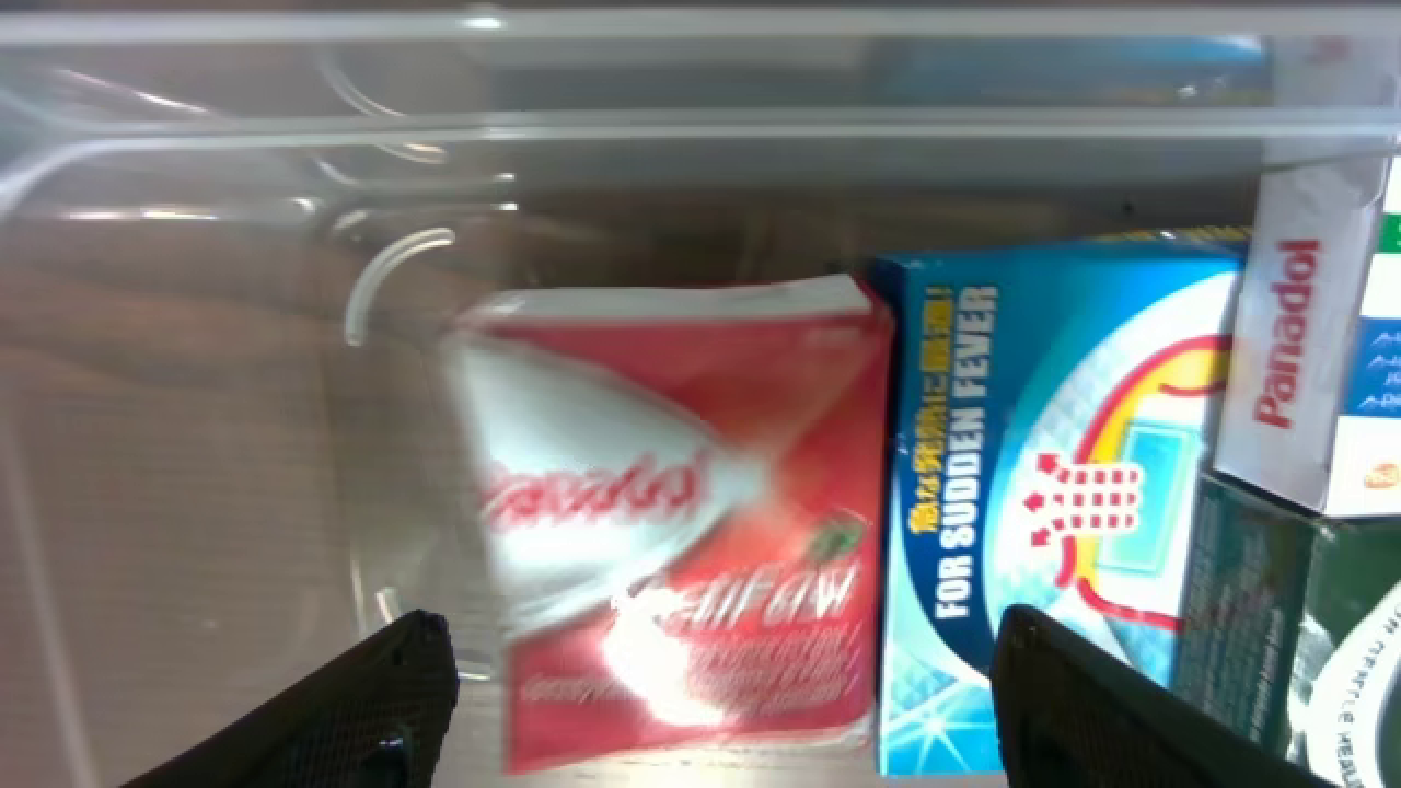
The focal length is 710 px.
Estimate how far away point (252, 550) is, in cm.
15.4
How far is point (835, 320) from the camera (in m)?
0.12
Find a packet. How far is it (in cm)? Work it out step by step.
Position in the image: (673, 408)
Edge pixels: (662, 289), (709, 740)
Apparent span = sqrt((709 - 662)^2 + (740 - 289)^2) = 453 px
Real span ≈ 8.0 cm
Distance from the camera = focal length * real span / apparent span = 710 * 8.0 / 453 = 12.5 cm
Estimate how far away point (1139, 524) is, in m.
0.13
